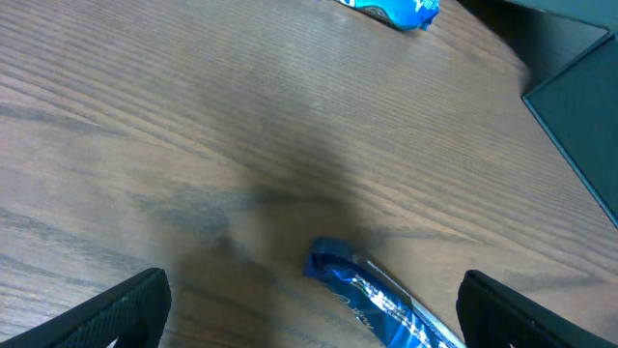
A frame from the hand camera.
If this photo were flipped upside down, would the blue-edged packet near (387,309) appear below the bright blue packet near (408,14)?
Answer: No
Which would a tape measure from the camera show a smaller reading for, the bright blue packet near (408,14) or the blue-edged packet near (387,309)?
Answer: The blue-edged packet
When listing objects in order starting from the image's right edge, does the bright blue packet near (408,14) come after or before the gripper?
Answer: Before
